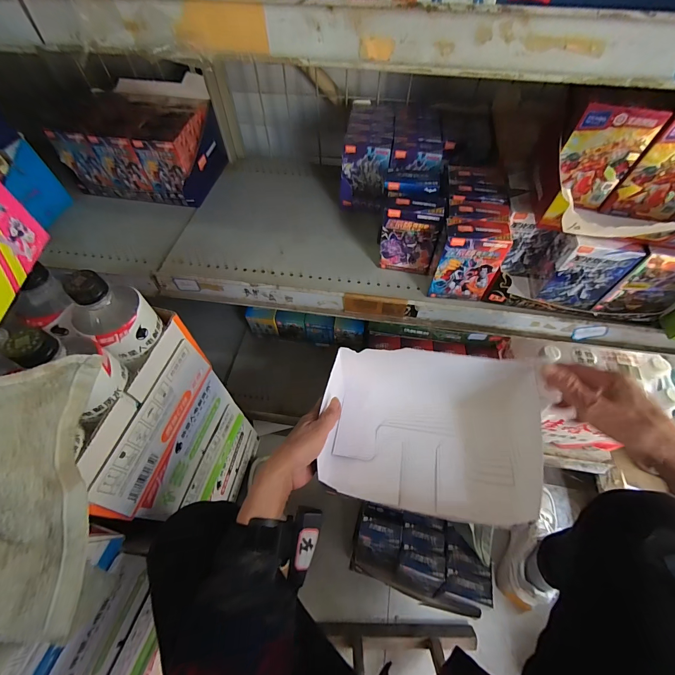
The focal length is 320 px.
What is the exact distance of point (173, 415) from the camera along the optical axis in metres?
0.414

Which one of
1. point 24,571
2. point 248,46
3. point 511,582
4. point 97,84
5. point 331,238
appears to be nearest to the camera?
point 24,571

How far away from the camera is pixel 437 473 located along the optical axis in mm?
408

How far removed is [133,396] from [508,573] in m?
0.805

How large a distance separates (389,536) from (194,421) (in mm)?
387

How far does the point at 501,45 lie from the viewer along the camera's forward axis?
252mm

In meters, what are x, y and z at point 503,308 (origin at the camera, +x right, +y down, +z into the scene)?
(0.226, -0.039, 0.440)

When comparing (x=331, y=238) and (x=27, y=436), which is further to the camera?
(x=331, y=238)

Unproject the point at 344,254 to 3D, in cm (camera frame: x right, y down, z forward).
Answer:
(1.1, -12.9, 50.3)

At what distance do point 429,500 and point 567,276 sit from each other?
32.4 centimetres

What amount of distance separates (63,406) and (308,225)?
0.405 metres

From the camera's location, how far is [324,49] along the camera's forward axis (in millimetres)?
269

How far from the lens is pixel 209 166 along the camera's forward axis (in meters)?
0.575

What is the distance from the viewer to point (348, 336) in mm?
777

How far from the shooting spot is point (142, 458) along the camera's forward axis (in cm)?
37.1

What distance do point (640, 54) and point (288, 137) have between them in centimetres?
60.3

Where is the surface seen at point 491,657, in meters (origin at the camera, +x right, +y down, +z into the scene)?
(0.302, 0.629, 0.633)

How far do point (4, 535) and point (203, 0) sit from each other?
0.430 meters

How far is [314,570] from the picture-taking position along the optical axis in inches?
27.68

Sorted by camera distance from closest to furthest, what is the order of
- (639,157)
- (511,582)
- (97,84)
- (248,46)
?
1. (248,46)
2. (639,157)
3. (97,84)
4. (511,582)

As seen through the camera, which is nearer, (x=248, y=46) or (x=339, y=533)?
(x=248, y=46)

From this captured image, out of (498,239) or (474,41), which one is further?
(498,239)

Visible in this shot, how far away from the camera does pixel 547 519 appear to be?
2.247ft
